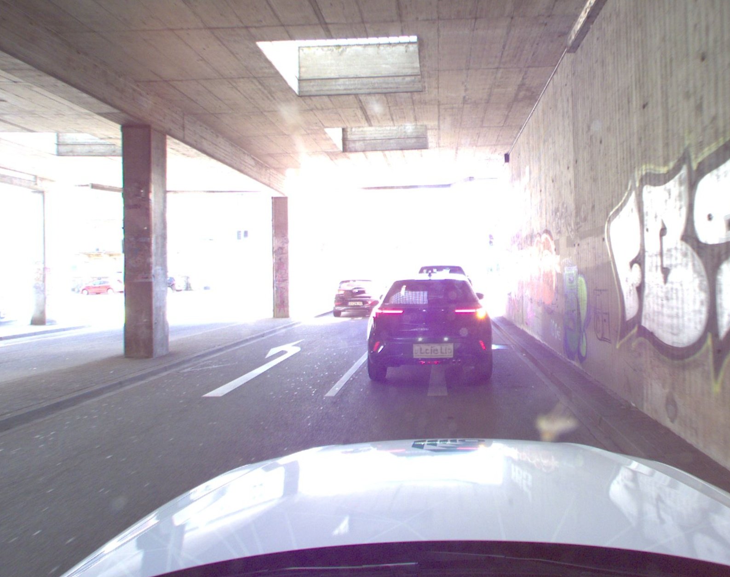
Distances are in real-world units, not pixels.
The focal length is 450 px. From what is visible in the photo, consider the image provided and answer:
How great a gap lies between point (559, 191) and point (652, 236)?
3.40m

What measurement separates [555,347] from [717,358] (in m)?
4.77

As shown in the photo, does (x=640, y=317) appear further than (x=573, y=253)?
No

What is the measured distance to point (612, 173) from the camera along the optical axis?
15.6 ft

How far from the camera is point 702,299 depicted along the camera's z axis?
307cm

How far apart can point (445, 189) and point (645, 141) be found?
13.0 m

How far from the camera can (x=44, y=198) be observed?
1699cm

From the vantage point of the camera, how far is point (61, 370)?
7.86 meters

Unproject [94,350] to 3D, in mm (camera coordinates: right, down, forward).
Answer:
(-5562, 1273, 10758)

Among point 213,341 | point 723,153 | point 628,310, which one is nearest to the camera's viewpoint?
point 723,153

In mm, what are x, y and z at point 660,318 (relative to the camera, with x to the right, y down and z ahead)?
(2751, 279, 3726)

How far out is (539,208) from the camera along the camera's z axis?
8512 millimetres

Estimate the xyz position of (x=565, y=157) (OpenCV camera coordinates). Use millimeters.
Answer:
(3225, -2066, 6590)

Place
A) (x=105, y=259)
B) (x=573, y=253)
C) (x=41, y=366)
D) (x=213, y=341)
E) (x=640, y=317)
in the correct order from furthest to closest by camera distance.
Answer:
1. (x=105, y=259)
2. (x=213, y=341)
3. (x=41, y=366)
4. (x=573, y=253)
5. (x=640, y=317)

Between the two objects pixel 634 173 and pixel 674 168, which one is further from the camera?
pixel 634 173

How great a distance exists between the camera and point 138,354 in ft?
28.3

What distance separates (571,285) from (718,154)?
12.7ft

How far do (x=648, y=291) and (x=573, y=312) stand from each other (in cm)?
253

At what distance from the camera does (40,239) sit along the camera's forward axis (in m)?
17.0

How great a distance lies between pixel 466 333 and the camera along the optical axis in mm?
5901

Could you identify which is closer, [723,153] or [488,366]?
[723,153]

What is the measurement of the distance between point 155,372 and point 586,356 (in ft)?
21.3

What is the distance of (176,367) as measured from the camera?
8178mm
